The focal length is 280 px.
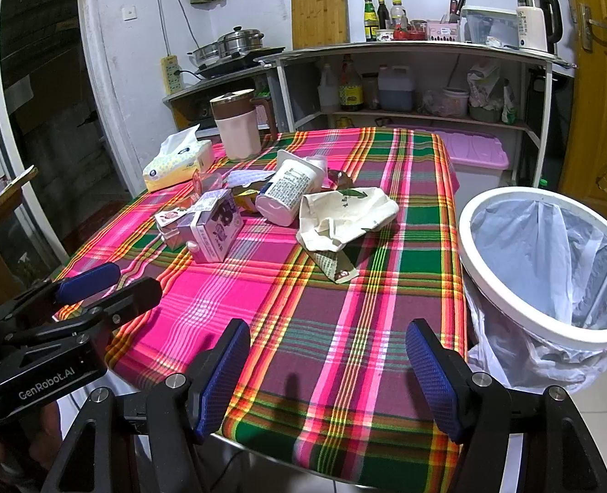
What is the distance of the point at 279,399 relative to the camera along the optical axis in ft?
0.530

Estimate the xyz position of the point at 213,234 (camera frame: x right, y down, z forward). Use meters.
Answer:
(-0.091, -0.012, 0.275)

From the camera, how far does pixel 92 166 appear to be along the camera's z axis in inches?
95.23

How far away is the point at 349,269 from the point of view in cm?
24.4

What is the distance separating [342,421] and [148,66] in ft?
5.500

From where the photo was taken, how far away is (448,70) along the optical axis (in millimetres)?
1014

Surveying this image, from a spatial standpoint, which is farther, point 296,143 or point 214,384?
point 296,143

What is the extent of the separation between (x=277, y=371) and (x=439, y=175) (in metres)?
0.325

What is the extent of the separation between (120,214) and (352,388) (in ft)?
1.774

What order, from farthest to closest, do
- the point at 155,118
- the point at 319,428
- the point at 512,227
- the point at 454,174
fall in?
1. the point at 155,118
2. the point at 454,174
3. the point at 512,227
4. the point at 319,428

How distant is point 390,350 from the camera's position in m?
0.175

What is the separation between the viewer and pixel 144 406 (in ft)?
0.221

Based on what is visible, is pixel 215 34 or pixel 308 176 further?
pixel 215 34

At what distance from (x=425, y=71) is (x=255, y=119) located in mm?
1048

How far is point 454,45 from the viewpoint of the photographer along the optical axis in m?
0.628

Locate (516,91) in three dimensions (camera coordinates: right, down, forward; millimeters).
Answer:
(939, -718, 849)

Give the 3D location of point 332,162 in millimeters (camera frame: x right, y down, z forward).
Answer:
(46, -137, 444)

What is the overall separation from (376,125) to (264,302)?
4.294ft

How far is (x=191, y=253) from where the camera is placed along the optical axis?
0.941 ft

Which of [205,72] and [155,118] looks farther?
[155,118]

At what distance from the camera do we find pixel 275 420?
0.492 ft

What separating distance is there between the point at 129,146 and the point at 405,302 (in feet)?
5.041

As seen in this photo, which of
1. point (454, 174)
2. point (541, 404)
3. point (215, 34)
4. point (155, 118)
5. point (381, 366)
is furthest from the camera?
point (215, 34)
